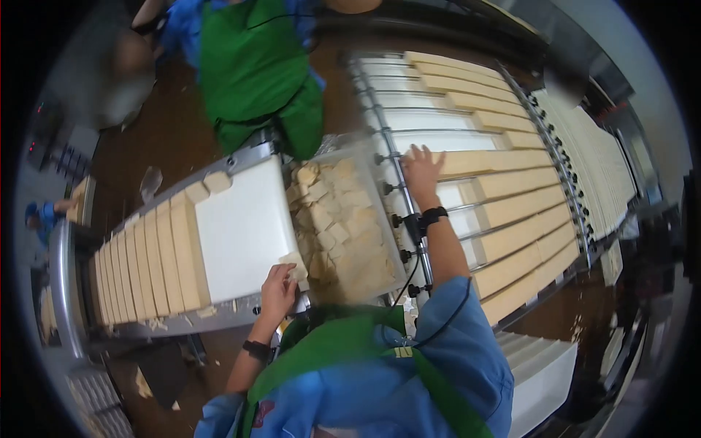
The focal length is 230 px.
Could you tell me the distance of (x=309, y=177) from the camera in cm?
85.0

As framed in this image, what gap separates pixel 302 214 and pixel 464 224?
1.930 feet

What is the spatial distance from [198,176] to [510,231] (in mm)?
1062

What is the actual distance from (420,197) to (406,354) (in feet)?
1.22

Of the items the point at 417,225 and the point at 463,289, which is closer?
the point at 463,289

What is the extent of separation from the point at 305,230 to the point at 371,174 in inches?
15.02

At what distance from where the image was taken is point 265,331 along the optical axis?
0.40 meters

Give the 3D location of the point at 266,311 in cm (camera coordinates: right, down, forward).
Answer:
(-19.4, 18.1, 42.4)

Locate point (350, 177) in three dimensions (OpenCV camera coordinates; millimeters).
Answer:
(-37, -249, 1121)

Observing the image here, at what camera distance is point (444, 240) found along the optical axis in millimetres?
443

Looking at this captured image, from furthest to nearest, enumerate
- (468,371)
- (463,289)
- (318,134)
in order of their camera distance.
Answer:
(318,134) → (463,289) → (468,371)

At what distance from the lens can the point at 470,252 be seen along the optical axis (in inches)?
25.05

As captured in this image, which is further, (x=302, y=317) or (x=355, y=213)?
(x=355, y=213)

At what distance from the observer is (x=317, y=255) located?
0.83 m

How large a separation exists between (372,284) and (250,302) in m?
0.53

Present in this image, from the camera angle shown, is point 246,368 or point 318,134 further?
point 318,134

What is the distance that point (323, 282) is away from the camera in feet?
2.82

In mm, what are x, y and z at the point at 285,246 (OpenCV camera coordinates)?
(-212, 58, 630)

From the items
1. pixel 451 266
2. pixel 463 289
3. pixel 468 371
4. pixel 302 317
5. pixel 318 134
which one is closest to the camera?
pixel 468 371

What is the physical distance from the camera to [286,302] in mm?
449

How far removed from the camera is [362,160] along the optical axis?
1.05 metres

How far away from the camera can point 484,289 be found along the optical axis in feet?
1.79

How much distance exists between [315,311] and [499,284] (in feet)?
1.78
